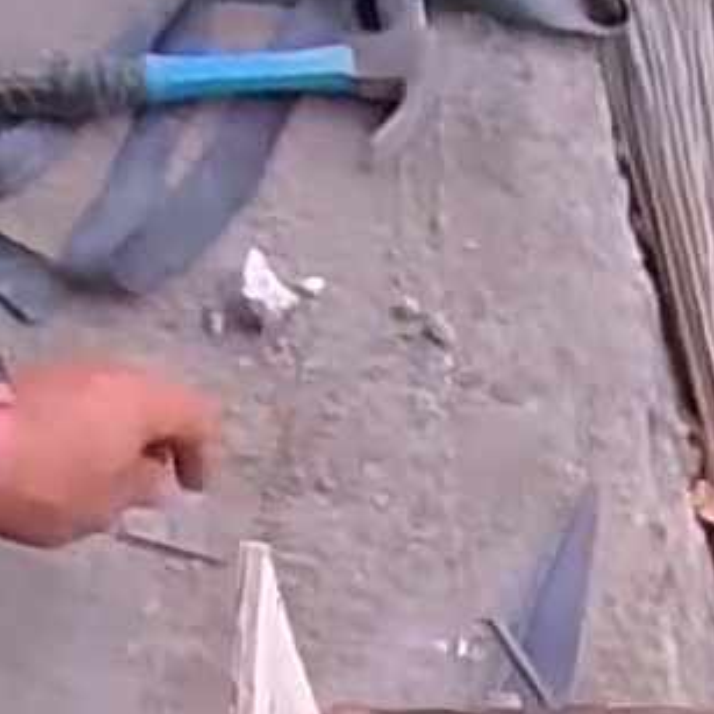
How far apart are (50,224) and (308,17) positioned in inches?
6.92

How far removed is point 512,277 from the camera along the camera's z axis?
86.3 cm

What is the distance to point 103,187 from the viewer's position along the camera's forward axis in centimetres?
86.1

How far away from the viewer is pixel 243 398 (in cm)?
81.4

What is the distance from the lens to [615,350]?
86.8 centimetres

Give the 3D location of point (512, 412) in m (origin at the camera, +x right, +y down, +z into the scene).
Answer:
(0.076, 0.027, 0.832)

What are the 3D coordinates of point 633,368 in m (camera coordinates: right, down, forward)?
(0.139, 0.006, 0.866)

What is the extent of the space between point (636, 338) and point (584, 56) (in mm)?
159

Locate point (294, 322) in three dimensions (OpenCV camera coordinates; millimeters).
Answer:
(-31, -17, 831)

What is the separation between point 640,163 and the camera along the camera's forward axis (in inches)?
36.04

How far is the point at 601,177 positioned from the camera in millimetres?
904

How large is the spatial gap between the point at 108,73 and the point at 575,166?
24.8cm

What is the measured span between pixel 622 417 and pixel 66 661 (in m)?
0.294

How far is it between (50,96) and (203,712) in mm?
312

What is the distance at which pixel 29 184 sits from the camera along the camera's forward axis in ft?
2.783

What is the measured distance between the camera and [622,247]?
90.1 cm

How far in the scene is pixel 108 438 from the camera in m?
0.659

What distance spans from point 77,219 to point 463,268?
19.9cm

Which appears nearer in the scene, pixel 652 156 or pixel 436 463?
pixel 436 463
